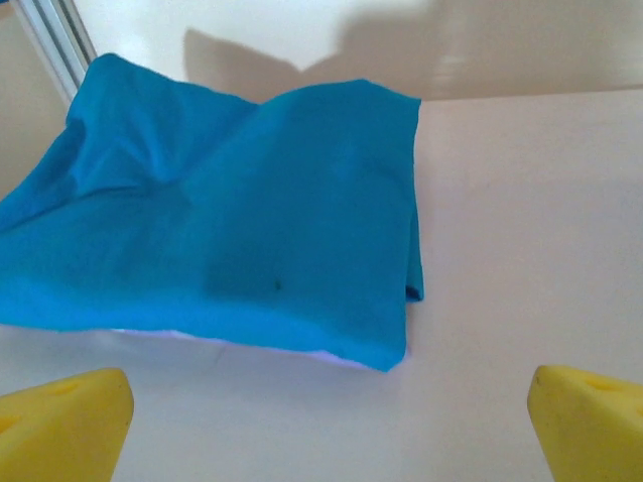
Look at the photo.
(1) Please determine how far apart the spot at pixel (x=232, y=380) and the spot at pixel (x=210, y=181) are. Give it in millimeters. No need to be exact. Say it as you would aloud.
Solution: One hundred eleven millimetres.
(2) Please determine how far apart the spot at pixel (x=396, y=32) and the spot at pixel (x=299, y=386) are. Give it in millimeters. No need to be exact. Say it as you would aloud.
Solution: Three hundred fifty-three millimetres.
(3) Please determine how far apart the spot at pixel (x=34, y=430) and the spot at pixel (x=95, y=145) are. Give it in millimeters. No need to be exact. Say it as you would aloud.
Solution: Two hundred twelve millimetres.
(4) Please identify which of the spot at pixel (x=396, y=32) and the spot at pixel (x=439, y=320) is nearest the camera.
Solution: The spot at pixel (x=439, y=320).
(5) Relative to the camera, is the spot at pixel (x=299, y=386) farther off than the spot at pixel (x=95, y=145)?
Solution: No.
